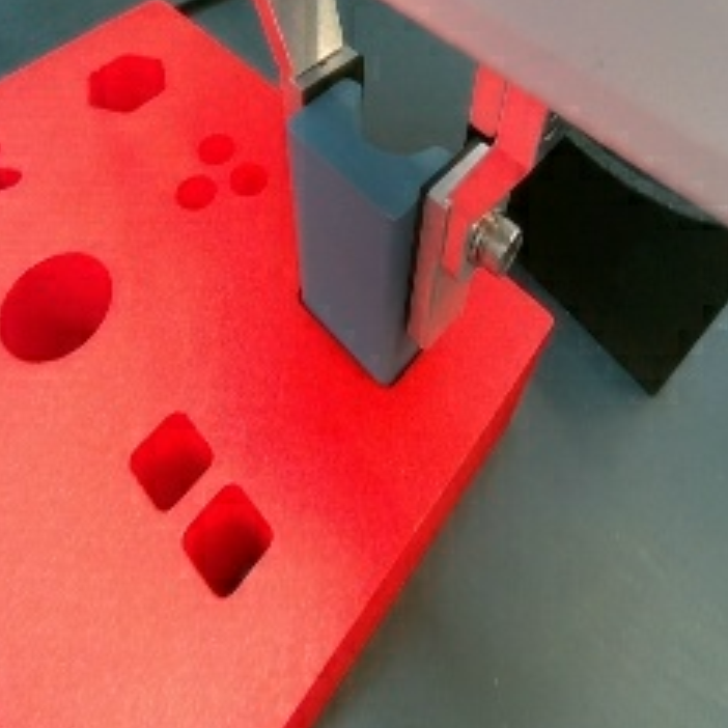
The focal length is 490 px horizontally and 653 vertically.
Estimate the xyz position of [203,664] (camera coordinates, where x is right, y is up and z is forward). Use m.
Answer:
(-0.038, -0.053, 0.112)

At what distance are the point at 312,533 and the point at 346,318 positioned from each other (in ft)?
0.152

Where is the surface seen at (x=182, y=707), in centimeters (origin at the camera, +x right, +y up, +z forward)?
(-4.1, -5.8, 10.8)

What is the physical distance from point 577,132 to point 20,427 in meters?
0.212

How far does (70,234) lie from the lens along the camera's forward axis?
16.8 cm

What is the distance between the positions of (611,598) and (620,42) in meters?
0.155

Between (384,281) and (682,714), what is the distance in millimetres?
145

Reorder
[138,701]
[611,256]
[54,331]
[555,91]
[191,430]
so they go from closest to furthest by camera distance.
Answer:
[555,91]
[138,701]
[191,430]
[54,331]
[611,256]

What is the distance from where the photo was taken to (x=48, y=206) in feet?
0.569

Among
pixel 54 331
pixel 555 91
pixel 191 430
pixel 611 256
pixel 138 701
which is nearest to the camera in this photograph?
pixel 555 91

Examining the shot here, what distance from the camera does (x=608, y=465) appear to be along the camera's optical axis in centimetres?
19.7

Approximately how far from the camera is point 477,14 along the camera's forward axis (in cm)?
7.4

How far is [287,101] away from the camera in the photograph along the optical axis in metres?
0.128

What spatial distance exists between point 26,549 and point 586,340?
0.717ft

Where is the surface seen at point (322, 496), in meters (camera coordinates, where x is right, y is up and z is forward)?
(-0.011, -0.027, 0.132)

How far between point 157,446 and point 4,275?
0.248 feet

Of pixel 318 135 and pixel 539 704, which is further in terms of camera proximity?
pixel 539 704

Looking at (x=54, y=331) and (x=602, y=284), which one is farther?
(x=602, y=284)

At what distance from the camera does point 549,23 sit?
68mm

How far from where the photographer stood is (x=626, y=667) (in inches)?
6.50

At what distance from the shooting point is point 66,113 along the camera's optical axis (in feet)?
0.643

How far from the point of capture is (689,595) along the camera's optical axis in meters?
0.177
